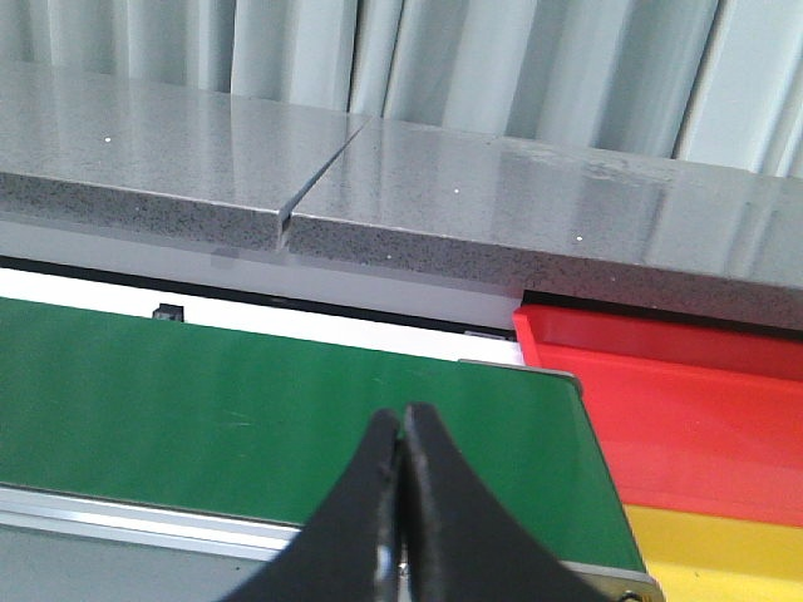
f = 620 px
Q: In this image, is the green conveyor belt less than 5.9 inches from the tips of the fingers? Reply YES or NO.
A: NO
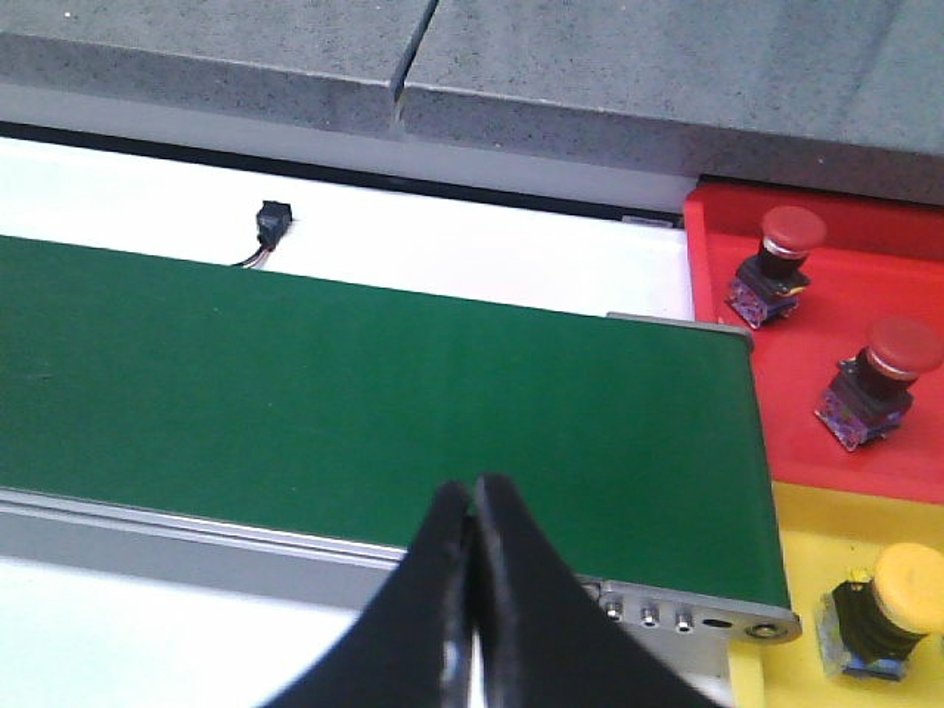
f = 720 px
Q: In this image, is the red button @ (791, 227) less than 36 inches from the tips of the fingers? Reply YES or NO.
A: YES
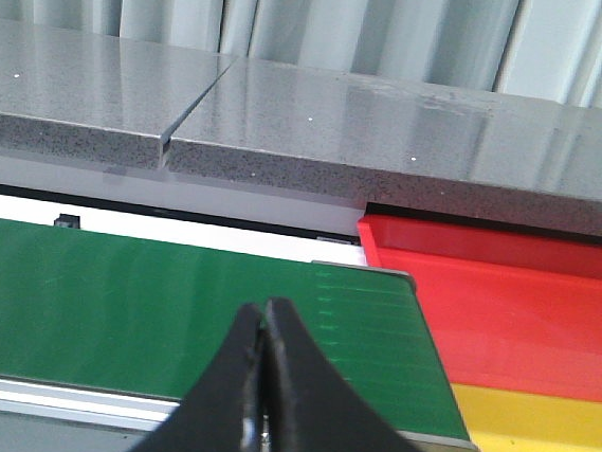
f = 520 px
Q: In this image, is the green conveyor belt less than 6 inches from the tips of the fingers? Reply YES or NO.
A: NO
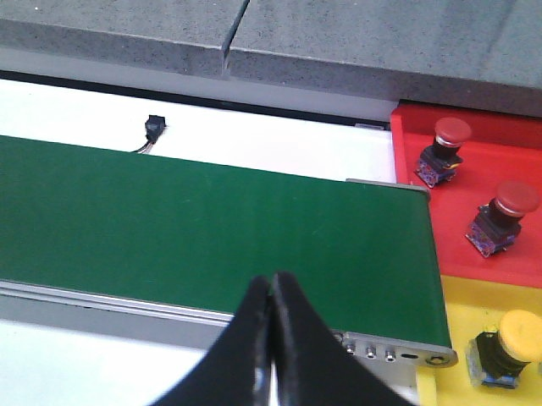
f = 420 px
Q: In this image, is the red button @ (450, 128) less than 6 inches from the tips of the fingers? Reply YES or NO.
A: NO
